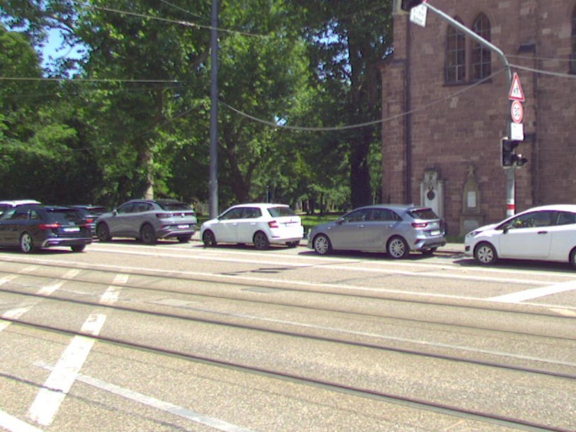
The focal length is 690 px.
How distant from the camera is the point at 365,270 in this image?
17.0 m

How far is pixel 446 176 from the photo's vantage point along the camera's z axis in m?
24.7

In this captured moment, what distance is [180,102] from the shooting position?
126ft

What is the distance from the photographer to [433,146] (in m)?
24.9

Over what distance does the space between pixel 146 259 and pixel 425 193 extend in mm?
10050

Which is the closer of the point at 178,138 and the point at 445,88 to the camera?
the point at 445,88

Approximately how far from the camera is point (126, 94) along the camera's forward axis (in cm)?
3684

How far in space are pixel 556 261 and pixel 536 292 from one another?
391 centimetres

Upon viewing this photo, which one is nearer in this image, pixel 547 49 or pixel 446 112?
pixel 547 49

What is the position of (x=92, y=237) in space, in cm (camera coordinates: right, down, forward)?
(-566, 58, 2108)

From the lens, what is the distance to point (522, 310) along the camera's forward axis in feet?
31.5

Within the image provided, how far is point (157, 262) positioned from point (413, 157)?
10.4 metres

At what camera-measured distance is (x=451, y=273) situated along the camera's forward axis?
646 inches

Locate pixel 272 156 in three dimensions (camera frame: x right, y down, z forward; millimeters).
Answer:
(-1393, -5568, 67221)

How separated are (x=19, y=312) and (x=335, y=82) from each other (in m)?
34.0

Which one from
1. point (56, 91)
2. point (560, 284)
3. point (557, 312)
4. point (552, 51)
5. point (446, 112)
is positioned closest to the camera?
point (557, 312)

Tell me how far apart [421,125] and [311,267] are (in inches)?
374

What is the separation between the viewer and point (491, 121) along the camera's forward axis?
2360 cm

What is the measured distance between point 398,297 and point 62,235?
491 inches

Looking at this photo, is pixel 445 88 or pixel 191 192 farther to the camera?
pixel 191 192

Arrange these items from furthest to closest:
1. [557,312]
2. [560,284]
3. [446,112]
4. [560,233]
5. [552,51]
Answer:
1. [446,112]
2. [552,51]
3. [560,233]
4. [560,284]
5. [557,312]

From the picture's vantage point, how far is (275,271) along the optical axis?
17.2 m

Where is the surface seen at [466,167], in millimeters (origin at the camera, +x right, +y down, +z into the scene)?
(6411, -1693, 24183)
